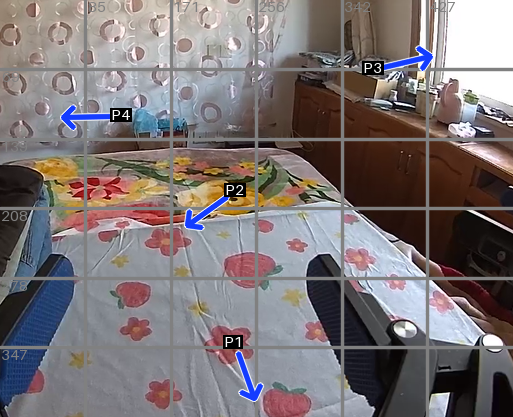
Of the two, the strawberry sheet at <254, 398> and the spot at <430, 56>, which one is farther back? Checking the strawberry sheet at <254, 398> against the spot at <430, 56>, the farther from the camera turns out to be the spot at <430, 56>.
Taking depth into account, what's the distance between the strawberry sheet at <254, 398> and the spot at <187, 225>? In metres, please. The vector from the strawberry sheet at <254, 398> to the spot at <187, 225> has a length of 0.32 meters.
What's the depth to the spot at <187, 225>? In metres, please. As far as I can tell, the spot at <187, 225> is 0.55 meters from the camera.
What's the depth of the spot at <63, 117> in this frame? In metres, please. Measured from the camera, the spot at <63, 117> is 1.88 meters away.
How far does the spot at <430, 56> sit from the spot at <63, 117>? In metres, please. From the spot at <63, 117> to the spot at <430, 56> it is 2.40 meters.
